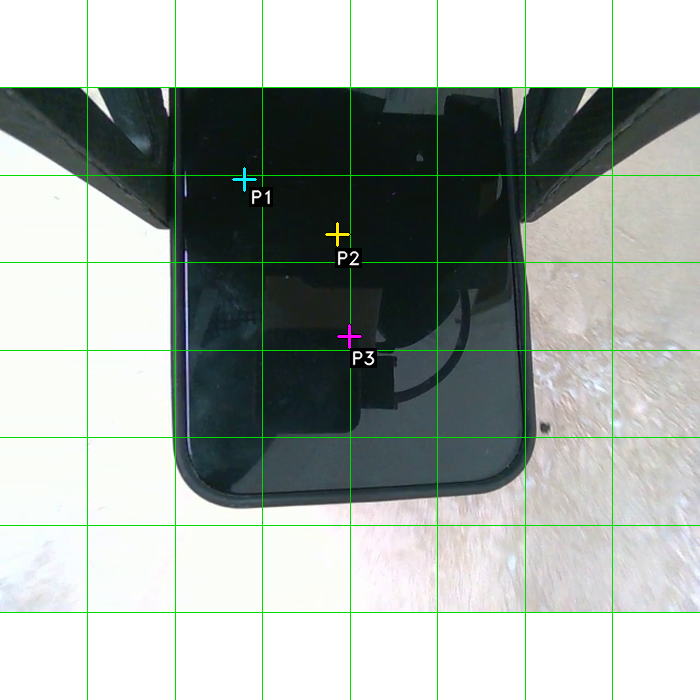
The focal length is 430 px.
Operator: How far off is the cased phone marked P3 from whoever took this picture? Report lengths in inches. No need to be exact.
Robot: 3 inches.
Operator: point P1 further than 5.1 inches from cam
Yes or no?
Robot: No
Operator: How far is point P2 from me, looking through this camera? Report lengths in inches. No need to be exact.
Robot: Approximately 3 inches.
